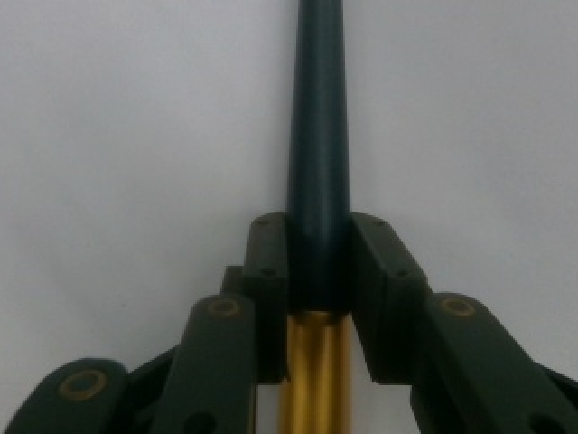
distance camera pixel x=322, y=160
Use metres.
I'd estimate 0.086 m.
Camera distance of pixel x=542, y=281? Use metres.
I'd say 0.123 m.
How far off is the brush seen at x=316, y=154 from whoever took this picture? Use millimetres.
Looks like 86 mm.
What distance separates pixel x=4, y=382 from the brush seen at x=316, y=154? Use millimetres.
About 117 mm, straight-line.
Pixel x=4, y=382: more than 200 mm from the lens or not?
no
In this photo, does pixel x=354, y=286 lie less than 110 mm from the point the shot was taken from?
yes
